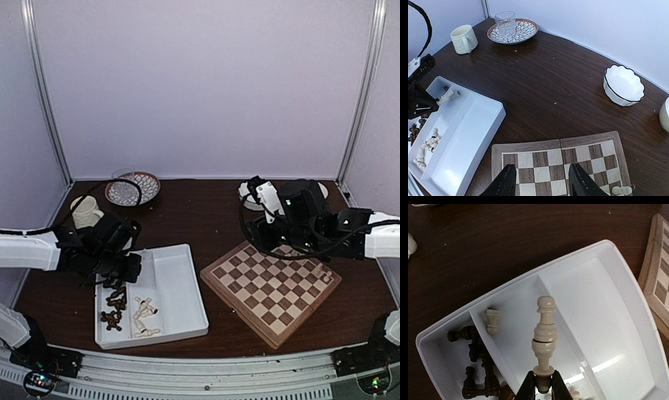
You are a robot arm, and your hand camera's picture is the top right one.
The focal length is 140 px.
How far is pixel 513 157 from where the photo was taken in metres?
0.25

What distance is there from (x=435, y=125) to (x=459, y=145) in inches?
4.25

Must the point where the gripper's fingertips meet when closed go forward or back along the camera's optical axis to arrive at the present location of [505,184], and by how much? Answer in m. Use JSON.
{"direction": "back", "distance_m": 0.025}

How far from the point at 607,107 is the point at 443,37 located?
2.543 ft

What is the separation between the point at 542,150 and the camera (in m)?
0.26

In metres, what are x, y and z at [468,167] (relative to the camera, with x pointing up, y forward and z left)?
(-0.138, 0.220, 0.141)

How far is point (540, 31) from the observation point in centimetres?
56.1

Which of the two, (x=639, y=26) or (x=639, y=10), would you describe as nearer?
(x=639, y=10)

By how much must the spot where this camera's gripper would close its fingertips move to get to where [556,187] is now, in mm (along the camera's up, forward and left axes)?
(-115, 129, -29)

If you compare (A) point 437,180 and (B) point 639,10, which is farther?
(B) point 639,10

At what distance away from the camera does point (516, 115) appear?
0.34 meters

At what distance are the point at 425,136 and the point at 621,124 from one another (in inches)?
21.02

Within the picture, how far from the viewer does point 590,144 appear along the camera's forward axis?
10.61 inches

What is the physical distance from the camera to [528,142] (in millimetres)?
272

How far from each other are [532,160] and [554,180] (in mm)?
58

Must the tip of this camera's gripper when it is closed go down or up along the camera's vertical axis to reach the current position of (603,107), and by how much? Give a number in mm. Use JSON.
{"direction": "up", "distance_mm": 26}

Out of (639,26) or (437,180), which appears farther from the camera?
(639,26)

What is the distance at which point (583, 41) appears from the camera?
0.52 m

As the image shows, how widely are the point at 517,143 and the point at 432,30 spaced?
0.65m

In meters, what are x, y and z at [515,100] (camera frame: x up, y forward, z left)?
(-0.010, 0.358, 0.066)

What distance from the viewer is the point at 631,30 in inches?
14.42

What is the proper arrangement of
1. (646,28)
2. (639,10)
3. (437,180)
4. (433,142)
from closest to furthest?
1. (437,180)
2. (433,142)
3. (639,10)
4. (646,28)

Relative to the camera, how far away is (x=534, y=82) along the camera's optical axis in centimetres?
39.4

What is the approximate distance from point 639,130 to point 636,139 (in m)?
0.03

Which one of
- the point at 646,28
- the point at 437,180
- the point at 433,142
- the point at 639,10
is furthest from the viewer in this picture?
the point at 646,28

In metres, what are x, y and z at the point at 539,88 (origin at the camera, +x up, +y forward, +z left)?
(0.022, 0.381, 0.001)

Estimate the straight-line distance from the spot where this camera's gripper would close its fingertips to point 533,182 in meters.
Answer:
0.17
